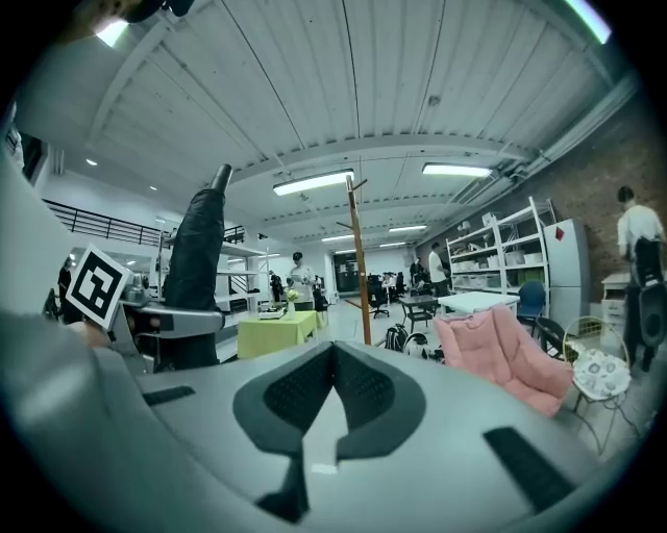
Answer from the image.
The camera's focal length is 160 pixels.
[request] Please report the distance between the lens and the spot at pixel (438, 230). I need it in m. Roughly is fine.
[reply] ~4.4 m
[request] Could you figure out which of the spot at pixel (293, 249) and the spot at pixel (230, 219) is farther away?
[reply] the spot at pixel (293, 249)
[request] How far off is the spot at pixel (250, 259) from the spot at pixel (376, 155)? I need it in m. Roughly is fine.
[reply] ~3.2 m
